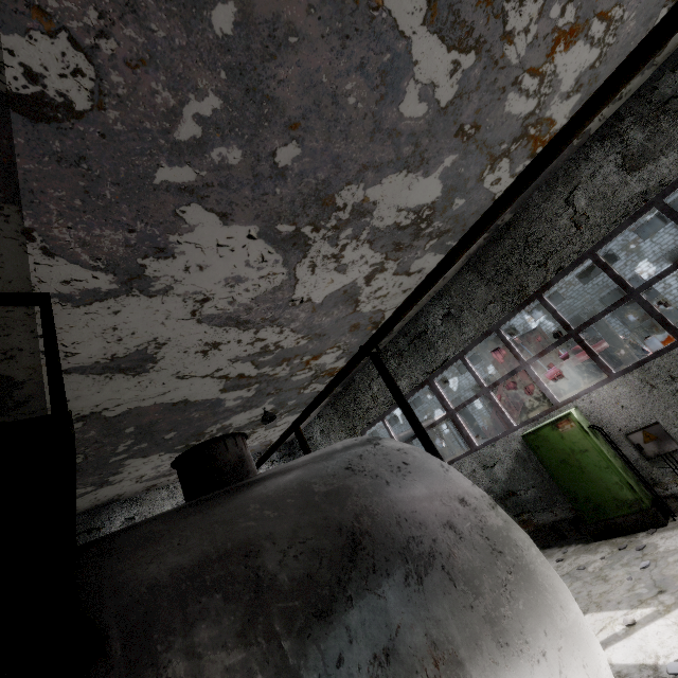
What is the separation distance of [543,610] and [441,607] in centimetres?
81

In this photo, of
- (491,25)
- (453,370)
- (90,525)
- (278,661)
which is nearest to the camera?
(278,661)

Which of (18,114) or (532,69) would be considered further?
(532,69)

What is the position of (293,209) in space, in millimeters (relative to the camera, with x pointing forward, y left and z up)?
(4996, 664, 1913)

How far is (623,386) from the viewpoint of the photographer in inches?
279

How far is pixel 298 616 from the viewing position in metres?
1.69

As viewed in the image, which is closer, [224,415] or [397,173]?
[397,173]

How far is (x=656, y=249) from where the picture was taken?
23594mm

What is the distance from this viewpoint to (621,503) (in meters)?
6.92

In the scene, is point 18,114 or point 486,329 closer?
point 18,114

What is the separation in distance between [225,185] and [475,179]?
15.6ft

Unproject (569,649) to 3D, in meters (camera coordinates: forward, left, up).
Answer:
(2.12, -1.44, -1.94)

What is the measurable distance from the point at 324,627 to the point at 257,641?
12.7 inches

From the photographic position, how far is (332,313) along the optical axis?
26.7 feet

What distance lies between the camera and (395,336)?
37.6 feet

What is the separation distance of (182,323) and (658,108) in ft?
31.4

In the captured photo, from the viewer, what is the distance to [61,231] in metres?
3.73

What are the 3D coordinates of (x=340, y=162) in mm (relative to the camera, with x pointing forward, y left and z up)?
(4707, -22, 2449)

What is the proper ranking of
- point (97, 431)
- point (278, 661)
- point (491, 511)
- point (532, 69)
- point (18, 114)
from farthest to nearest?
1. point (97, 431)
2. point (532, 69)
3. point (18, 114)
4. point (491, 511)
5. point (278, 661)

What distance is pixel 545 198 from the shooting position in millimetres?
7820

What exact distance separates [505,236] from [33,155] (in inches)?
350

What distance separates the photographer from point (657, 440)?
22.1 feet

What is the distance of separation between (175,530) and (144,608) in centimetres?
57
